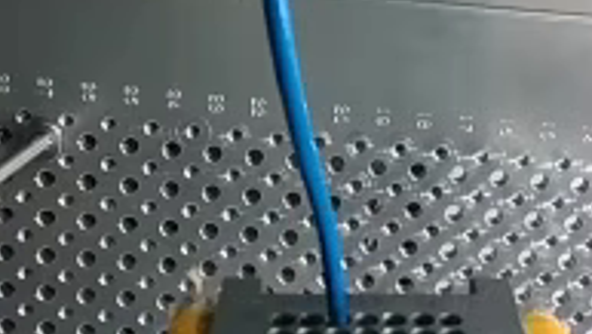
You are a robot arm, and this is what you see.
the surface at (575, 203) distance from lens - 44.7 cm
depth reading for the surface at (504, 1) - 42.4 cm
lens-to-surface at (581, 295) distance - 46.0 cm
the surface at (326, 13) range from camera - 43.0 cm
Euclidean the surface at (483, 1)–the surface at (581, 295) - 15.8 cm
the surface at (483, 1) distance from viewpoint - 42.4 cm
